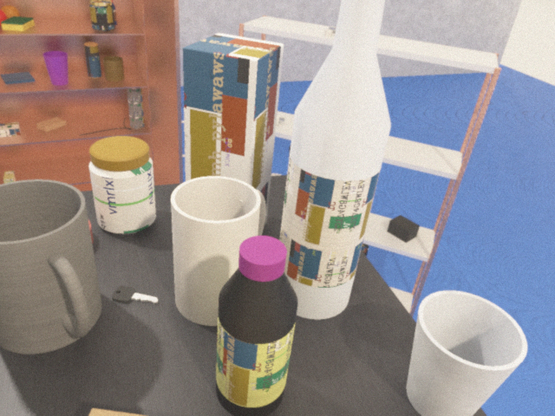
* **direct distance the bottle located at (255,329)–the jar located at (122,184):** 256 millimetres.
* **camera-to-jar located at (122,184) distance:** 465 millimetres.
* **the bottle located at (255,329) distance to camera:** 281 millimetres.
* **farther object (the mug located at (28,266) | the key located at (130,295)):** The key.
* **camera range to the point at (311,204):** 361 millimetres.
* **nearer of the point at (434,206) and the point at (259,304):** The point at (259,304).
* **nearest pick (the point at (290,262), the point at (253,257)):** The point at (253,257).
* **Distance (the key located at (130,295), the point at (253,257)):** 201 millimetres.
